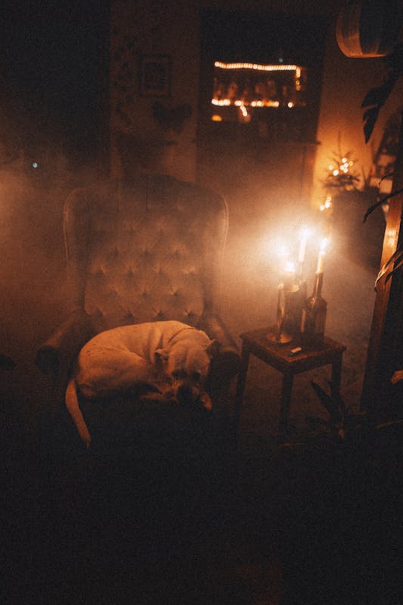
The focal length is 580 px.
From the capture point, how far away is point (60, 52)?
13.2ft

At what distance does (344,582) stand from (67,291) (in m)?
1.72

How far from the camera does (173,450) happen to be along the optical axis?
83.6 inches

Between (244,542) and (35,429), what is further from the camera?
(35,429)

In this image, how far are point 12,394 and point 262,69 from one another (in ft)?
10.2

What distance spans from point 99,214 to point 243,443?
4.30ft

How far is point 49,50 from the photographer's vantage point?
397 centimetres

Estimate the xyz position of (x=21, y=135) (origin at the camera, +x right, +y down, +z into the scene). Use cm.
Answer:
(-128, -119, 402)

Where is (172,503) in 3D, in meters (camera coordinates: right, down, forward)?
(-0.12, 0.82, 2.38)

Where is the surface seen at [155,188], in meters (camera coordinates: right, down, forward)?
(-0.22, -0.55, 2.76)

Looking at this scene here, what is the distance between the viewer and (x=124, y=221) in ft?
8.97

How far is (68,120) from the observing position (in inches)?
163

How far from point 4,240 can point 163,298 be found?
5.57 ft

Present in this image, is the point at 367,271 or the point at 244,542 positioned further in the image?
the point at 367,271

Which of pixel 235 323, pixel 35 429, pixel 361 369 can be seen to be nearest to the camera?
pixel 35 429

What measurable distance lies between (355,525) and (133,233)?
171 cm

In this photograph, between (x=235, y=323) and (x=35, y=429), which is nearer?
(x=35, y=429)

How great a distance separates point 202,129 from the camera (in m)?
4.50

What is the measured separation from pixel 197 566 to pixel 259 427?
3.30ft

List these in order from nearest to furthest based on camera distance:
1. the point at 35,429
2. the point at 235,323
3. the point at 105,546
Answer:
the point at 105,546 → the point at 35,429 → the point at 235,323

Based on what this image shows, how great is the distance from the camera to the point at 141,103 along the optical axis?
4.31 metres

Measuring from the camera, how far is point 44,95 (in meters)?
4.03

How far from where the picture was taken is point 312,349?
256 centimetres
